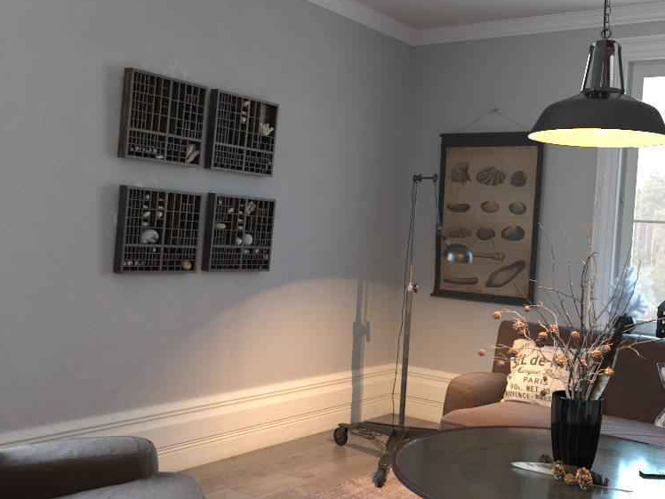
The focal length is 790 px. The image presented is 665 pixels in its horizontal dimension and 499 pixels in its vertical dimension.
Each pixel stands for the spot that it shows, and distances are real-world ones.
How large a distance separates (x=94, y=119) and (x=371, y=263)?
2.33m

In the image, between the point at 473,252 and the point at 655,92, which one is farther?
the point at 473,252

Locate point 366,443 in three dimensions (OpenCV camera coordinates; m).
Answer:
(0.21, 1.19, 4.82)

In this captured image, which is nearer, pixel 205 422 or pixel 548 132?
pixel 548 132

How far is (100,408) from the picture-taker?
3775 millimetres

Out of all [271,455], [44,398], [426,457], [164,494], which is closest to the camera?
[164,494]

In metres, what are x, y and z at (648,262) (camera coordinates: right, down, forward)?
(1.91, 0.08, 4.65)

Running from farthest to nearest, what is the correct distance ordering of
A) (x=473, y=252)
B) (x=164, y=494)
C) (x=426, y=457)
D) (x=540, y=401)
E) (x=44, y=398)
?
1. (x=473, y=252)
2. (x=540, y=401)
3. (x=44, y=398)
4. (x=426, y=457)
5. (x=164, y=494)

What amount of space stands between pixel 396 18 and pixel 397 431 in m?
2.73

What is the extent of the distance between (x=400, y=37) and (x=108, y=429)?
328 centimetres

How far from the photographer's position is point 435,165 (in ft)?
18.2

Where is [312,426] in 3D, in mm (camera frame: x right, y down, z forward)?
(-125, 1115, 4969)

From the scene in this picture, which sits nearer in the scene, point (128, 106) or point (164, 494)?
point (164, 494)

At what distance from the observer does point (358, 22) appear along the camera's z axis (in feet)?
16.9

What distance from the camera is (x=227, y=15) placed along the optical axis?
4256mm

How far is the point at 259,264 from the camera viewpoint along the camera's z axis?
14.7 ft

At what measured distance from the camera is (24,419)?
137 inches

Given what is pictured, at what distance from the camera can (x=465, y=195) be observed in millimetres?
5337

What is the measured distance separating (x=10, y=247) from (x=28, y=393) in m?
0.64

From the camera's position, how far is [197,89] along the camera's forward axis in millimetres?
4033

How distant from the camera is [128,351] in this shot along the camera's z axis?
12.7ft

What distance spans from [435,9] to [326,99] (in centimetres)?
91

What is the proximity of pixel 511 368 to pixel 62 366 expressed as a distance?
7.63 feet
